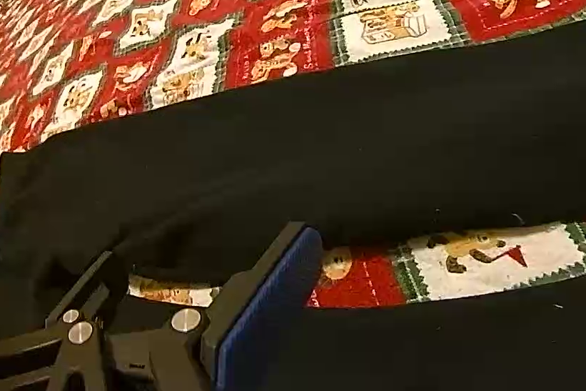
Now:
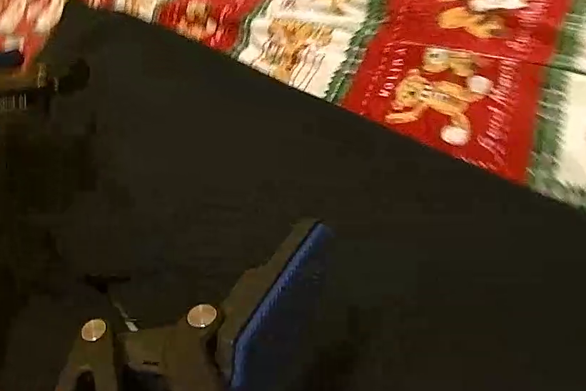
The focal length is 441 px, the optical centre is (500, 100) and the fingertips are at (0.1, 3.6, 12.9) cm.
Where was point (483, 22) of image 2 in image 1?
[287, 19]
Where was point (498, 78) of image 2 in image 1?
[304, 38]
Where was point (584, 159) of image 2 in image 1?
[362, 45]
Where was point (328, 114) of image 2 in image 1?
[217, 100]
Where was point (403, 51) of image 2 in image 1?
[247, 55]
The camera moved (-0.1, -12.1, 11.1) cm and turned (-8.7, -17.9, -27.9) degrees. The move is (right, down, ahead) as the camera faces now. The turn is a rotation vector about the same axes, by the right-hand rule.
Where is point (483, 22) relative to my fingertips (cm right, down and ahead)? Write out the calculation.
In image 1: (287, 19)
Lens distortion: too large to triangulate
Depth by eye ~ 22.1 cm
Right of the camera = (x - centre x) * depth / focal length = (483 - 500) * 22.1 / 441 = -0.9 cm
Down from the camera = (y - centre y) * depth / focal length = (22 - 100) * 22.1 / 441 = -3.9 cm
Offset = (right, down, depth) - fingertips = (-0.9, -3.9, 22.1) - (0.1, 3.6, 12.9) = (-1.0, -7.5, 9.2) cm
Between the fingers? no
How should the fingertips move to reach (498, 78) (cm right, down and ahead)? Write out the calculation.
In image 1: (304, 38)
Lens distortion: too large to triangulate
Depth by eye ~ 20.1 cm
Right of the camera = (x - centre x) * depth / focal length = (498 - 500) * 20.1 / 441 = -0.1 cm
Down from the camera = (y - centre y) * depth / focal length = (78 - 100) * 20.1 / 441 = -1.0 cm
Offset = (right, down, depth) - fingertips = (-0.1, -1.0, 20.1) - (0.1, 3.6, 12.9) = (-0.2, -4.6, 7.2) cm
Between the fingers? no
